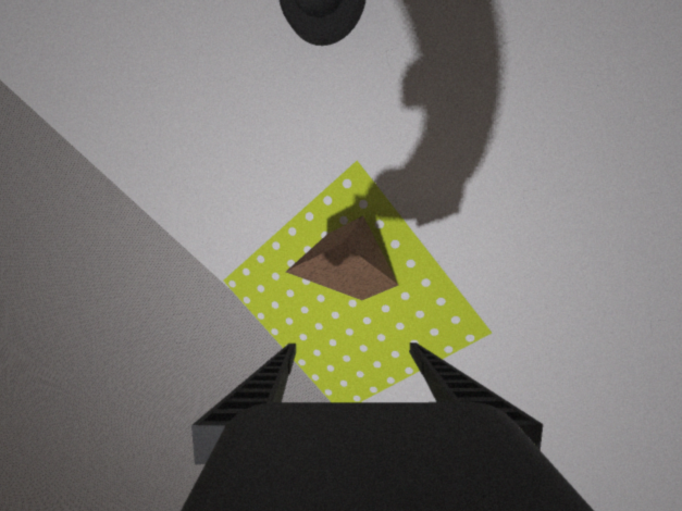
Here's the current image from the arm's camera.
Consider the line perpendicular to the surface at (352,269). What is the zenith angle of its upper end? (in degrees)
56
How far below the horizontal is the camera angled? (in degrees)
71
